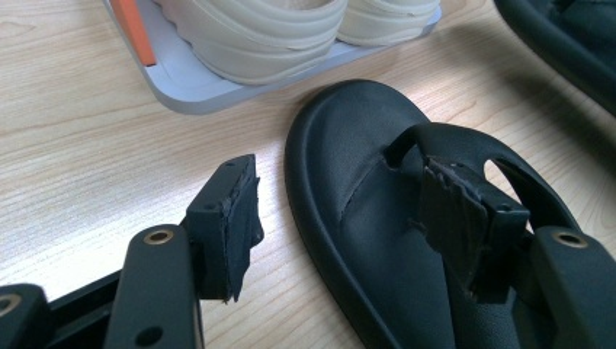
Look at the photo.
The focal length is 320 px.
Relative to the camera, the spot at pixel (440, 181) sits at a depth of 3.7 in.
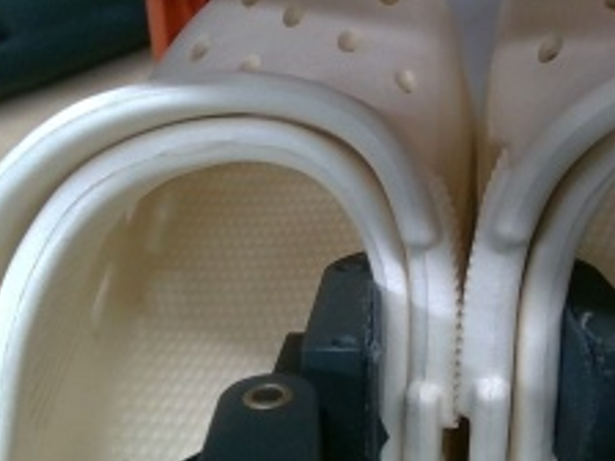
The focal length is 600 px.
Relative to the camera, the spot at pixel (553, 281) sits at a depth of 3.2 in.
